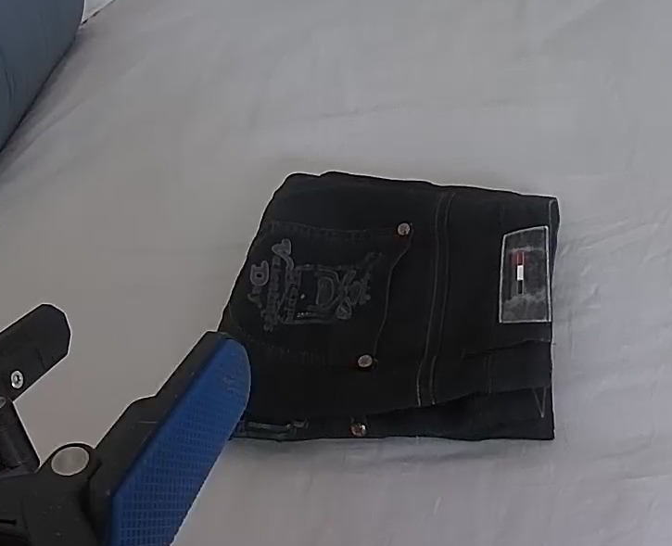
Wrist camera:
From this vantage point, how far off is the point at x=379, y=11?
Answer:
81.5 centimeters
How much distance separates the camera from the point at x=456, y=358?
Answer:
37.5 centimeters
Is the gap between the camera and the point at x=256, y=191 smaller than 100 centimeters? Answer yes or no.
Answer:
Yes
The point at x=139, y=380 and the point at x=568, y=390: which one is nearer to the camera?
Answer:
The point at x=568, y=390
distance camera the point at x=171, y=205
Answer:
62.2 centimeters
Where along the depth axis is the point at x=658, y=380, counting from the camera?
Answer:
33.6 centimeters
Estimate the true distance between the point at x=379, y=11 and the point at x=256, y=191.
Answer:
41.4 centimeters
